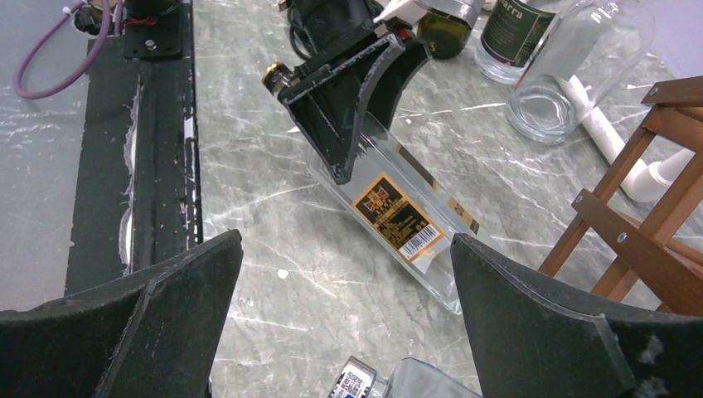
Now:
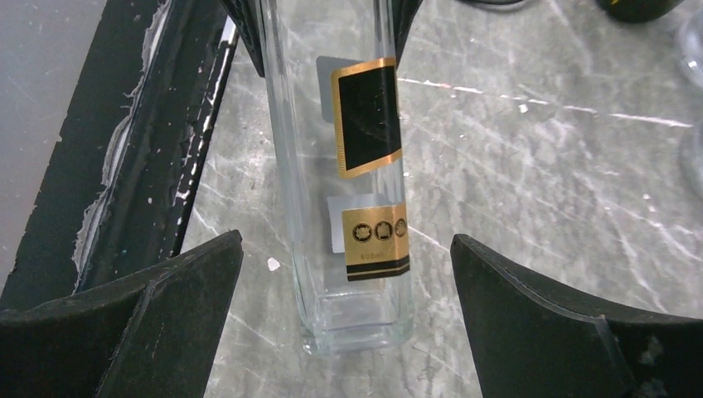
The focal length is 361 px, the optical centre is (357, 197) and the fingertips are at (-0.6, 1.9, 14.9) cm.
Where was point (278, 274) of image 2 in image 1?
[289, 279]
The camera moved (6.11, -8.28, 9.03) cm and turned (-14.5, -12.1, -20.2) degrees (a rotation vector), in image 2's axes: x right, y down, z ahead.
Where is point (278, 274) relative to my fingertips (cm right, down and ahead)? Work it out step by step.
In image 1: (289, 279)
Lens distortion: small
Corrected for the turn = (289, 279) rotated by (14.5, 12.1, 20.2) degrees = (358, 173)
Parallax in y = 173 - 274 = -101 px
Pixels from centre = 173 - 197 = -24 px
Depth = (focal length * move down - pixels from centre * move ahead) / parallax = (361 * (-8.28) - (-24) * 9.03) / (-101) = (-2989.08 - (-216.72)) / (-101) = -2772.36 / (-101) = 27.4 cm
Right of the camera = (x - centre x) * depth / focal length = (278 - 357) * 27.4 / 361 = -6.0 cm
Down from the camera = (y - centre y) * depth / focal length = (274 - 197) * 27.4 / 361 = 5.8 cm
From the fingertips = (right, down, depth) - fingertips = (-6.0, 5.8, 27.4) - (-0.6, 1.9, 14.9) = (-5.4, 3.9, 12.5) cm
If I closed now, would that point be between the fingertips? no
